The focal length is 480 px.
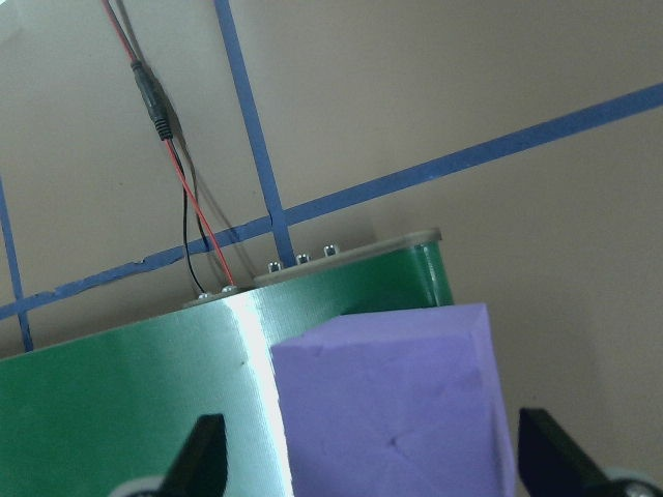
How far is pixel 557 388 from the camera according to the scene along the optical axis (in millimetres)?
233

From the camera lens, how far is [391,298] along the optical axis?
191 millimetres

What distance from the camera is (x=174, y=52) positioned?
0.318 meters

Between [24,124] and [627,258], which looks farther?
[24,124]

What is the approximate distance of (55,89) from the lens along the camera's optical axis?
360 mm

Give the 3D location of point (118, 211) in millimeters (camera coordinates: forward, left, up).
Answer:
(337, 153, 25)

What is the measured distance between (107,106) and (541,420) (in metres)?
0.337

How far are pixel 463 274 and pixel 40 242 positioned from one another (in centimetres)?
31.7

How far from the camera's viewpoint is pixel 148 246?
32.7cm

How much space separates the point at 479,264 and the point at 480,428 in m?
0.123

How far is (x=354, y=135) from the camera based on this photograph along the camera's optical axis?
271 millimetres

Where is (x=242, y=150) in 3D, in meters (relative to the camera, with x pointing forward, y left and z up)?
(0.298, 0.058, 0.061)

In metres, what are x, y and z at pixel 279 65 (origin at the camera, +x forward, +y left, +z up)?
(0.288, 0.034, 0.110)

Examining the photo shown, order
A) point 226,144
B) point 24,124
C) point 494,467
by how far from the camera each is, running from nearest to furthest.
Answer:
point 494,467
point 226,144
point 24,124

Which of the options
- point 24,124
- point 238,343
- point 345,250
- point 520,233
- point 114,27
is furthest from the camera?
point 24,124

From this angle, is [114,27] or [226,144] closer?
[226,144]

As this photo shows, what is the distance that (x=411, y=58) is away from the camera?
0.258m

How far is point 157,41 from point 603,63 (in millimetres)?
270

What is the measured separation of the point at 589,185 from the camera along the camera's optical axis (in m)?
0.226

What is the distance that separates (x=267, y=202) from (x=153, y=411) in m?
0.131

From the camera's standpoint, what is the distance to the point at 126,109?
0.334m

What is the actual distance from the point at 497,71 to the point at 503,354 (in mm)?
143

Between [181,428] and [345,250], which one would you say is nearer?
[181,428]
